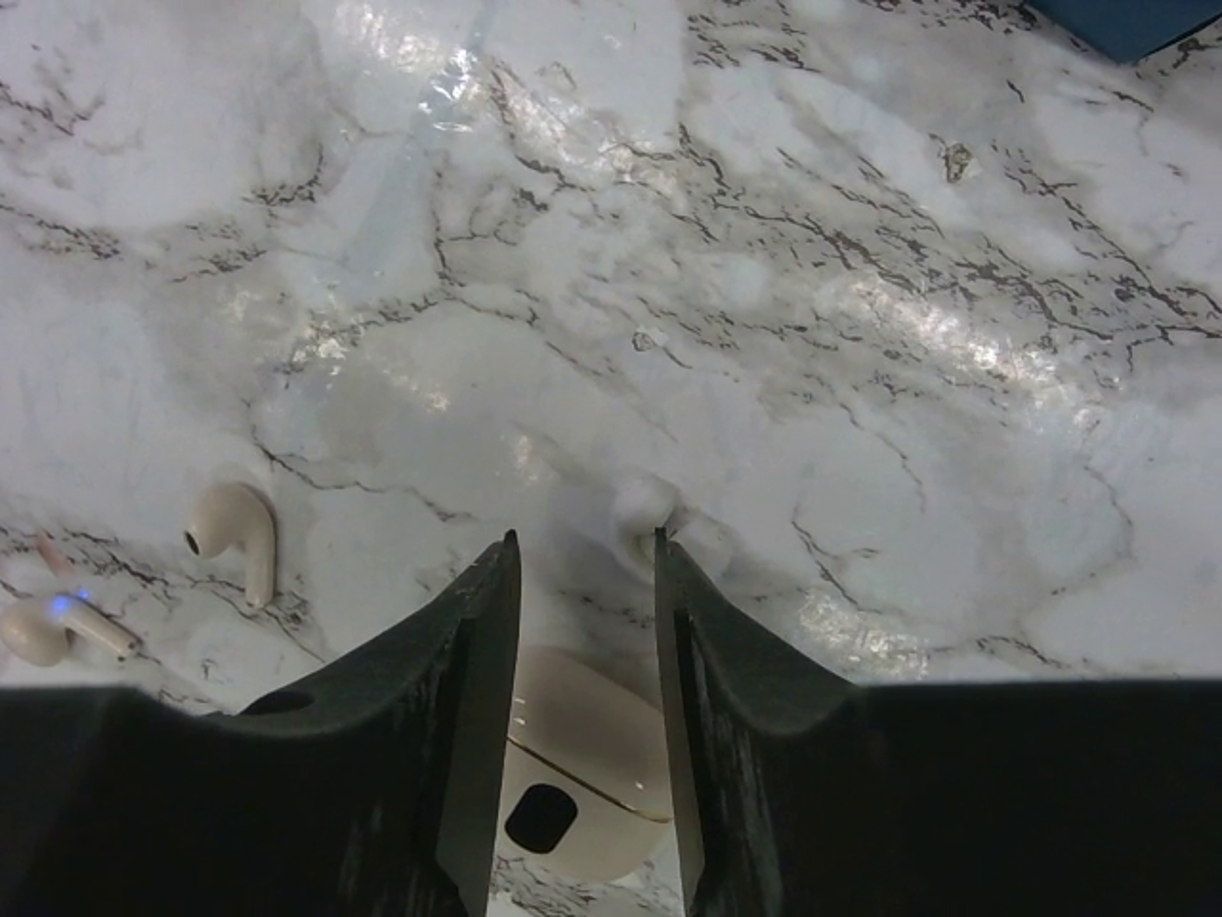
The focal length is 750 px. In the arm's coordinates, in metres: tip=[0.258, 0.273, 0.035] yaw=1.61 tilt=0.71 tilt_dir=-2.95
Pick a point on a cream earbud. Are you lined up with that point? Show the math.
Cream earbud: pixel (231, 514)
Spot straight below the gripper: (601, 533)
Offset right in the image ≈ -0.084 m
Offset up in the image ≈ 0.005 m
Image right, in the arm's axes = (cos(yaw), sin(yaw)) = (cos(1.61), sin(1.61)) = (-0.039, 0.999)
Image up, in the arm's axes = (-sin(yaw), cos(yaw)) = (-0.999, -0.039)
Move = offset right × image right + offset up × image up = -0.084 × (-0.039, 0.999) + 0.005 × (-0.999, -0.039) = (-0.002, -0.084) m
Target = tip + move = (0.258, 0.273) + (-0.002, -0.084) = (0.256, 0.189) m
Length of the move = √((-0.002)² + (-0.084)²) = 0.084 m
Lined up (within 0.02 m)? 0.084 ≥ 0.02, so no
